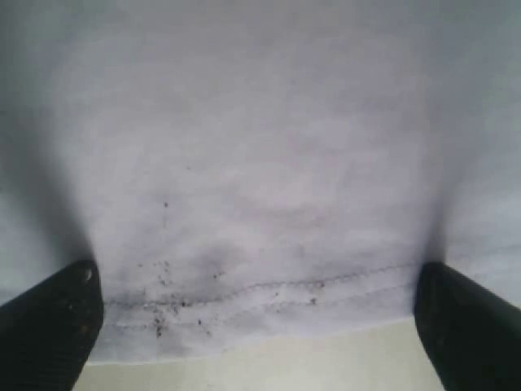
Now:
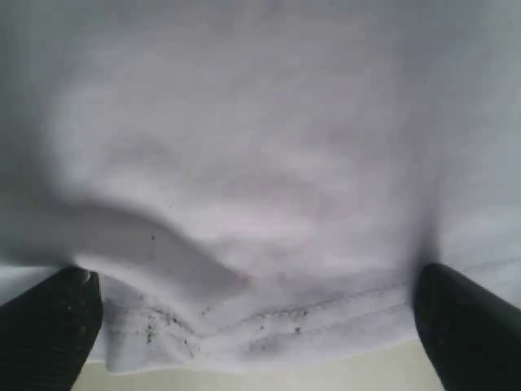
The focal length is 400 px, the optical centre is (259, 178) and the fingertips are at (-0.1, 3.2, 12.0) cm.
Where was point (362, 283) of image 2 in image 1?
[382, 260]
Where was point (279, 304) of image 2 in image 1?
[296, 275]
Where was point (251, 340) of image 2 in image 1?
[265, 304]
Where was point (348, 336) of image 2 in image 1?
[363, 310]
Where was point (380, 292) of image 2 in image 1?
[400, 269]
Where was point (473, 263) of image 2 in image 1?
[486, 247]
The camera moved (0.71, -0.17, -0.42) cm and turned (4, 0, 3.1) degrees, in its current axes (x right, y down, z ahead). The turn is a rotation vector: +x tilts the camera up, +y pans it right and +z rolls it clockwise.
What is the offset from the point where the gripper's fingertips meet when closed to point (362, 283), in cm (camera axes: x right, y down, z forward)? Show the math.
In image 1: (382, 260)
Lens distortion: small
With the camera's turn undone = (382, 260) rotated by (-4, 0, -3.1) degrees = (389, 283)
Shift in x = 389 - 362 = 27 px
Pixels from centre = 389 - 259 = 130 px
Depth = (focal length * move right - pixels from centre * move ahead) / shift = (400 * 0.71 - 130 * (-0.42)) / 27 = (284 - (-54.6)) / 27 = 338.6 / 27 = 12.5 cm
Right of the camera = (x - centre x) * depth / focal length = (362 - 259) * 12.5 / 400 = 3.2 cm
Down from the camera = (y - centre y) * depth / focal length = (283 - 178) * 12.5 / 400 = 3.3 cm
Offset = (right, down, depth) - fingertips = (3.2, 3.3, 12.5) - (-0.1, 3.2, 12.0) = (3.3, 0.1, 0.5) cm
Between the fingers? maybe
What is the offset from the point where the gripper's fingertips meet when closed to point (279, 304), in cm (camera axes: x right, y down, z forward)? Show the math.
In image 1: (296, 275)
Lens distortion: small
With the camera's turn undone = (296, 275) rotated by (-4, 0, -3.1) degrees = (303, 303)
Shift in x = 303 - 279 = 24 px
Pixels from centre = 303 - 259 = 44 px
Depth = (focal length * move right - pixels from centre * move ahead) / shift = (400 * 0.71 - 44 * (-0.42)) / 24 = (284 - (-18.48)) / 24 = 302.48 / 24 = 12.6 cm
Right of the camera = (x - centre x) * depth / focal length = (279 - 259) * 12.6 / 400 = 0.6 cm
Down from the camera = (y - centre y) * depth / focal length = (304 - 178) * 12.6 / 400 = 4.0 cm
Offset = (right, down, depth) - fingertips = (0.6, 4.0, 12.6) - (-0.1, 3.2, 12.0) = (0.7, 0.8, 0.6) cm
Between the fingers? yes
